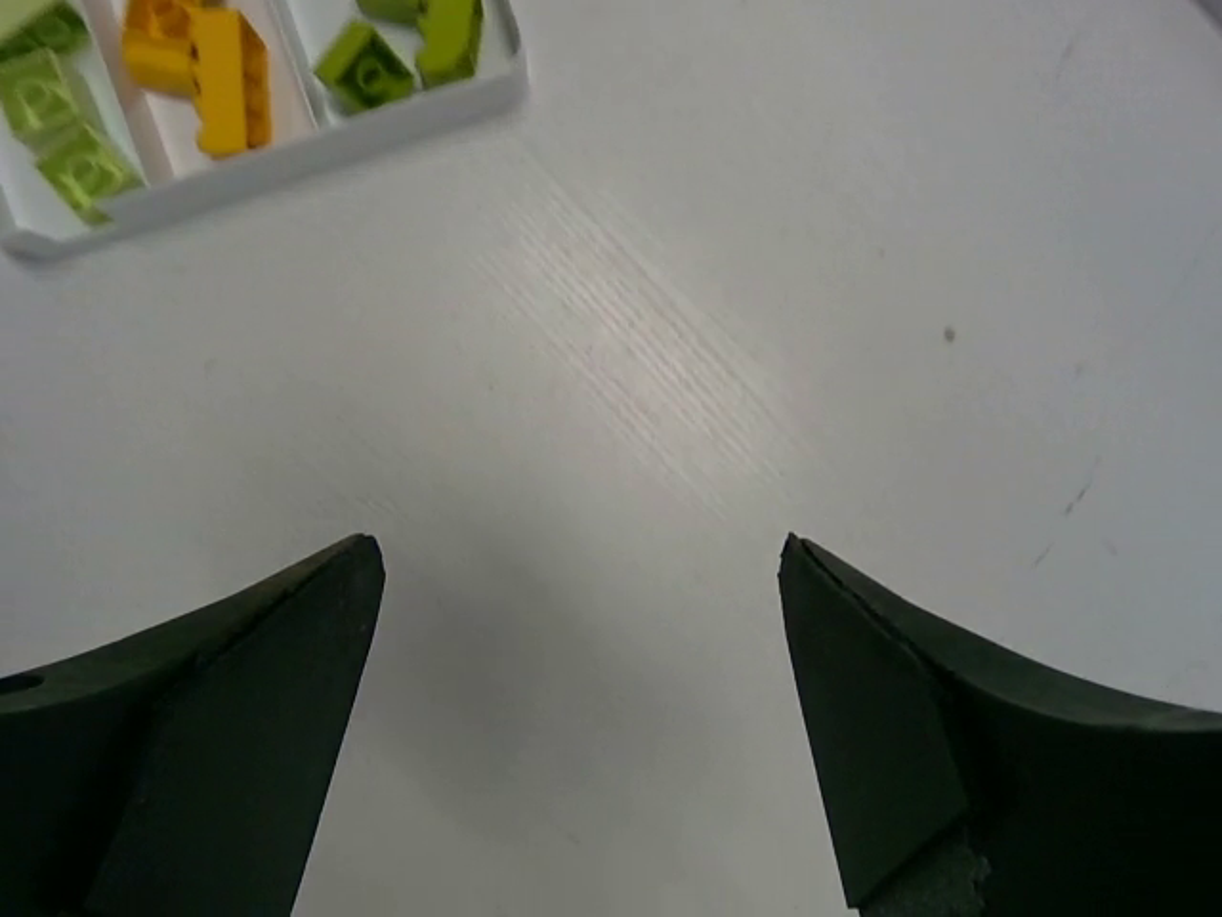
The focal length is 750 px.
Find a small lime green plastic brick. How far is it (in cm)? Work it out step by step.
Location: (358, 67)
Endpoints: (337, 96), (390, 49)
Size in the image = sqrt((390 - 337)**2 + (96 - 49)**2) = 71 px
Real size ~ 3.4 cm
Distance from the camera = focal length * real size / size in the image = 750 * 3.4 / 71 = 35.9 cm
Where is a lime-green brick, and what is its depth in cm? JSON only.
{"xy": [44, 94], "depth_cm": 34.1}
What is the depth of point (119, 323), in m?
0.364
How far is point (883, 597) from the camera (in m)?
0.112
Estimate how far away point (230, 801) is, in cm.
9.2
